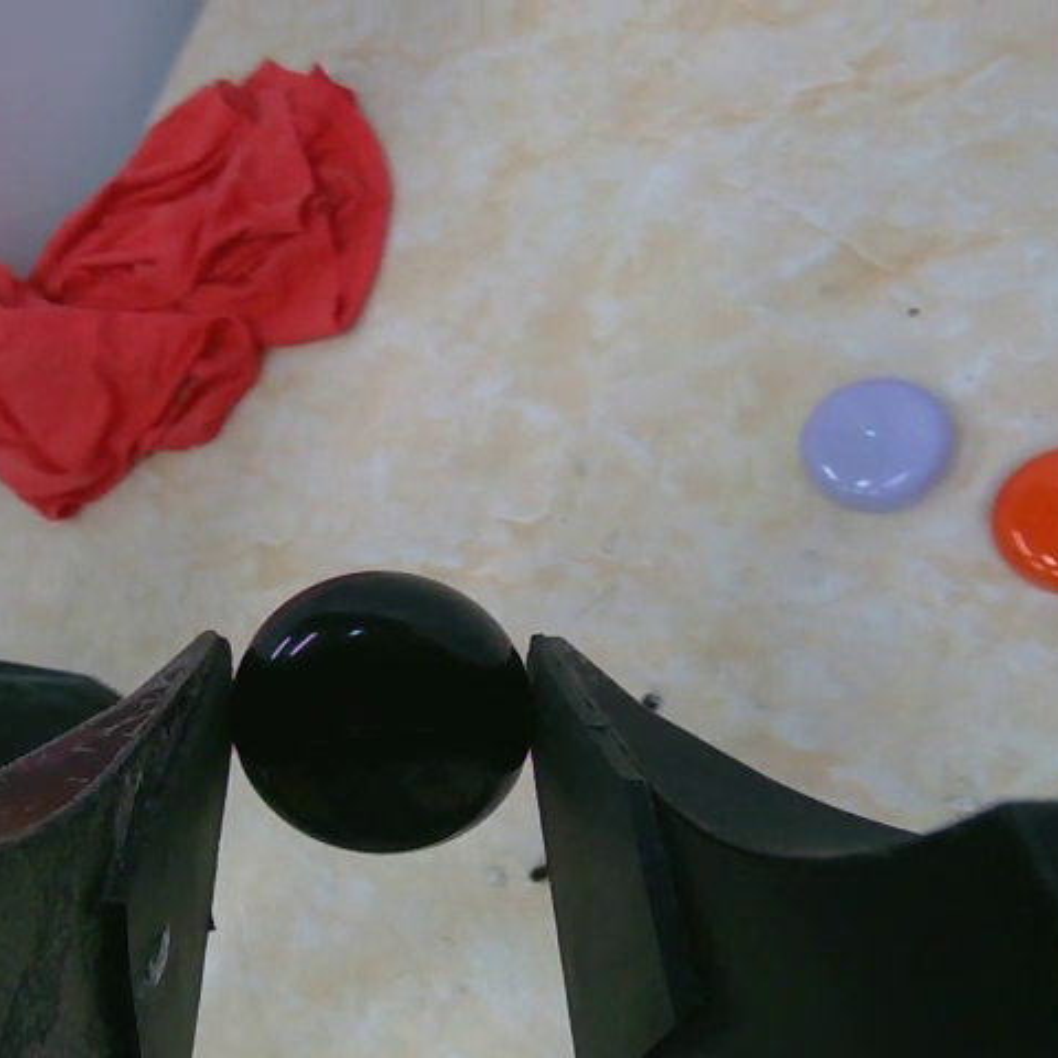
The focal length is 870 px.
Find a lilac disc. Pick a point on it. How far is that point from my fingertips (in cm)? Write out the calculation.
Where the fingertips would meet: at (394, 653), depth ≈ 14.9 cm
Lilac disc: at (880, 439), depth ≈ 30.2 cm
Ahead = object depth - fingertip depth = 30.2 - 14.9 = 15.3 cm
Right of the fingertips ≈ 16.7 cm
Down from the fingertips ≈ -5.4 cm
Total distance = √(ahead² + right² + down²) = √(15.3² + 16.7² + (-5.4)²) = 23.3 cm
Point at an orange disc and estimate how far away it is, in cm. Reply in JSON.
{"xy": [1056, 519], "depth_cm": 26.9}
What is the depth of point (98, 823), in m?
0.077
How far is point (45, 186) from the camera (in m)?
0.678
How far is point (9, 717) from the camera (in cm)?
18.0
